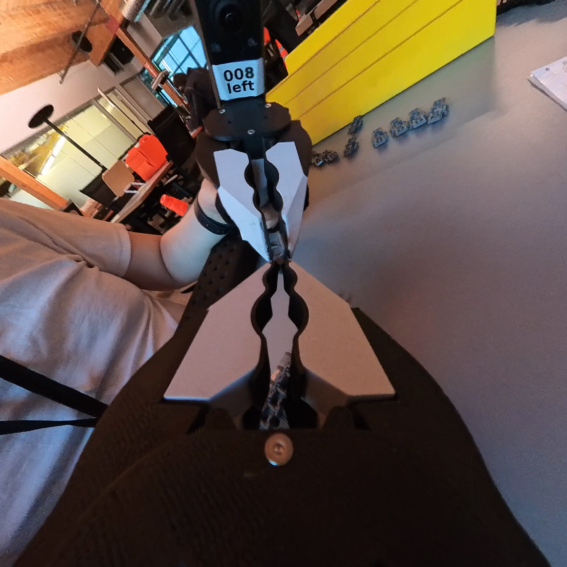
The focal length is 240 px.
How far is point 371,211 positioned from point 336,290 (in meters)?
0.090

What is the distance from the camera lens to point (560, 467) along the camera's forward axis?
8.8 centimetres

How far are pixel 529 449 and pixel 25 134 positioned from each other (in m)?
6.391

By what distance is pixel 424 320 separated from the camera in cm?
14.6

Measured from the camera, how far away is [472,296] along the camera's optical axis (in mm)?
138

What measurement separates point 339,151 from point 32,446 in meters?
0.478

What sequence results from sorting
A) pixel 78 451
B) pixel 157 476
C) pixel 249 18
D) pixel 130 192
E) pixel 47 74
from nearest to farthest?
1. pixel 157 476
2. pixel 249 18
3. pixel 78 451
4. pixel 130 192
5. pixel 47 74

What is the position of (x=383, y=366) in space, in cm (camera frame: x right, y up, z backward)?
(3.0, -2.5, -7.2)

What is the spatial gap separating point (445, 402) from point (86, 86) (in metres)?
7.568

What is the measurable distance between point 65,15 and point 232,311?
23.419 ft

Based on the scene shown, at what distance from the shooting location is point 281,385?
174 mm

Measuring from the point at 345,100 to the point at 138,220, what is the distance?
270.9 centimetres

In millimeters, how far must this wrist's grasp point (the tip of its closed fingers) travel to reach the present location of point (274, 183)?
71

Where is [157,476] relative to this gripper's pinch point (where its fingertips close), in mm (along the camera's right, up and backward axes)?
(-23, -51, 107)

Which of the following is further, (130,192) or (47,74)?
(47,74)

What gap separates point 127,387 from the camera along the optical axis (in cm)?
6.7

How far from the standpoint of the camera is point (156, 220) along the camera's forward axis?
3.136 m

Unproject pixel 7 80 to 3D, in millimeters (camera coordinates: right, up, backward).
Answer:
(-4423, 3255, -3809)

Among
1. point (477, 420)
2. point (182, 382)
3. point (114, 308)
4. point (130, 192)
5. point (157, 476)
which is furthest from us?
point (130, 192)

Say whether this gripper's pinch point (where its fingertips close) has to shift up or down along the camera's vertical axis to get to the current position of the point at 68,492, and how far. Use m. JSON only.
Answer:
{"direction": "down", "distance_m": 0.055}

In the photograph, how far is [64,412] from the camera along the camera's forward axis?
9.48 inches

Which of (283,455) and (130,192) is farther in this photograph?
(130,192)

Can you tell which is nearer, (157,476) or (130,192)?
(157,476)

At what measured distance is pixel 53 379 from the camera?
23.6 centimetres

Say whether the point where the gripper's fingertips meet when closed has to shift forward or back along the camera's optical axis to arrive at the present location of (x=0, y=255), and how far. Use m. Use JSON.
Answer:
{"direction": "forward", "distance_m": 0.108}

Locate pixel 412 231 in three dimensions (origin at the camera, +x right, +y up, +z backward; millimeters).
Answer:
(102, 41, -187)

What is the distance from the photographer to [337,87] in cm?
32.7
